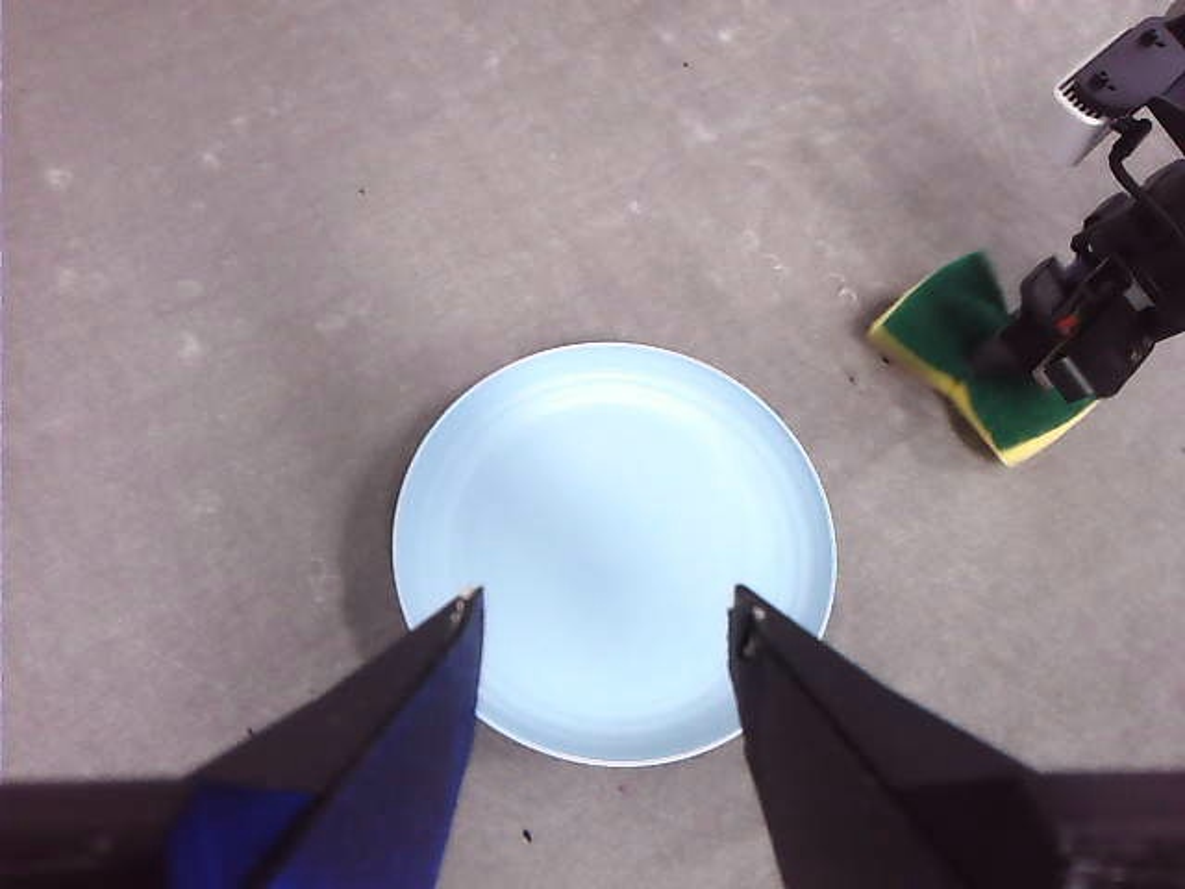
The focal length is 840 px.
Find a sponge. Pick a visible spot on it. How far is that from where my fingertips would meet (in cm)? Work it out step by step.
Where the fingertips would meet: pixel (606, 615), depth ~ 13.3 cm
Sponge: pixel (932, 332), depth ~ 44.4 cm
Ahead = object depth - fingertip depth = 44.4 - 13.3 = 31.1 cm
Right of the fingertips ~ 17.1 cm
Down from the fingertips ~ -8.7 cm
Total distance = sqrt(ahead**2 + right**2 + down**2) = sqrt(31.1**2 + 17.1**2 + (-8.7)**2) = 36.5 cm
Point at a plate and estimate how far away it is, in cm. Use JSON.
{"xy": [606, 482], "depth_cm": 41.8}
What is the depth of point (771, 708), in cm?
10.7
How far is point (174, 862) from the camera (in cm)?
5.3
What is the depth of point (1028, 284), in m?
0.398
